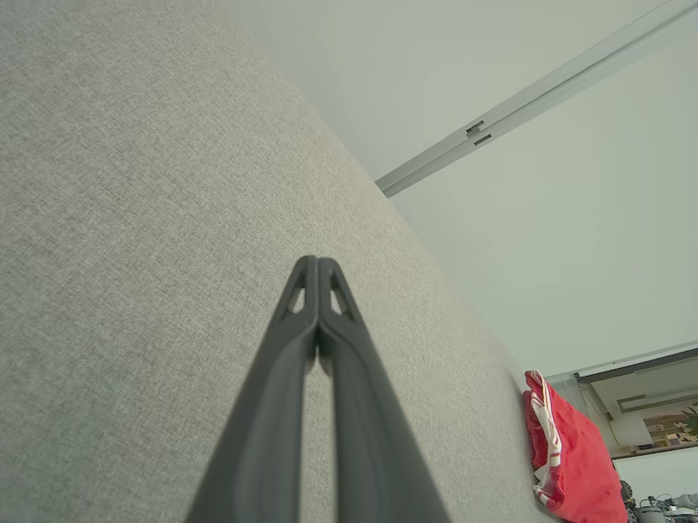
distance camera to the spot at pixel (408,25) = 0.594 meters
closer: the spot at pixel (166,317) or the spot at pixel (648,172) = the spot at pixel (166,317)
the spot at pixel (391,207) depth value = 0.460 meters
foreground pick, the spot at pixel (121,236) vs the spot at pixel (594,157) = the spot at pixel (121,236)
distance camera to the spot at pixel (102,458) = 0.119 meters
